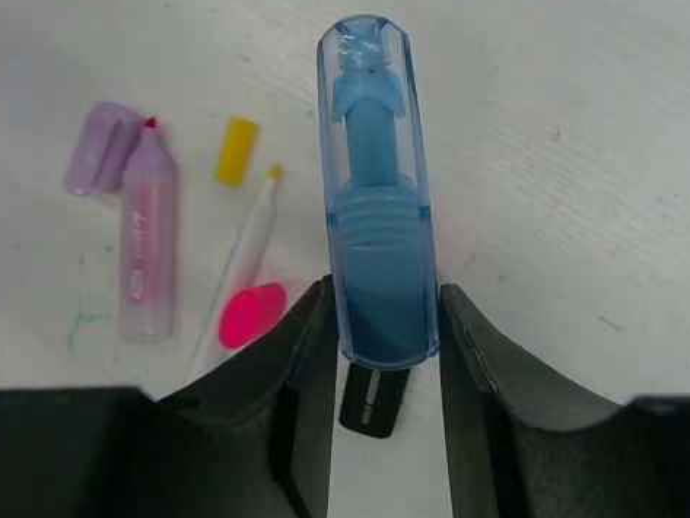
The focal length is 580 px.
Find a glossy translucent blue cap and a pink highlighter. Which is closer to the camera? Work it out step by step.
Glossy translucent blue cap: at (380, 237), depth ≈ 12.9 cm
Pink highlighter: at (146, 238), depth ≈ 25.5 cm
Compare the depths: 12.9 < 25.5
Closer: glossy translucent blue cap
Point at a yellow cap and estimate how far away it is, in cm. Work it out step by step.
Location: (241, 129)
Opposite edges: (225, 182), (244, 119)
Size in pixels = √((244 - 225)² + (182 - 119)²) = 66 px
True size ≈ 3.0 cm
Depth = focal length · true size / size in pixels = 580 · 3.0 / 66 = 26.4 cm
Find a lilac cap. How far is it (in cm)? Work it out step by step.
Location: (111, 129)
Opposite edges: (87, 196), (120, 105)
Size in pixels = √((120 - 87)² + (196 - 105)²) = 97 px
True size ≈ 4.4 cm
Depth = focal length · true size / size in pixels = 580 · 4.4 / 97 = 26.3 cm
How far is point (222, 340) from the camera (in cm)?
23.0
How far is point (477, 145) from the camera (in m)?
0.25
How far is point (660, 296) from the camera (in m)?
0.24
